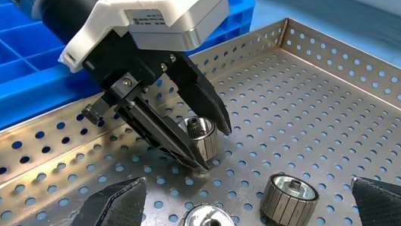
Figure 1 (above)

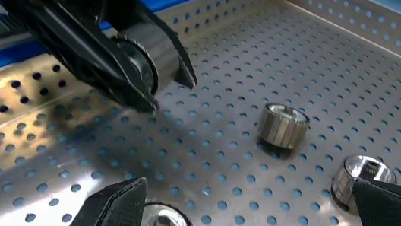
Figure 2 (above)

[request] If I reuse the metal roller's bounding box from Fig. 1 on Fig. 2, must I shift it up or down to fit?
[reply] up
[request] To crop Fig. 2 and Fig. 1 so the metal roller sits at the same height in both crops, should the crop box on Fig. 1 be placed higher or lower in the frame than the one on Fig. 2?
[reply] lower
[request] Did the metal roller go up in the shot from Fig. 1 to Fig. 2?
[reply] yes
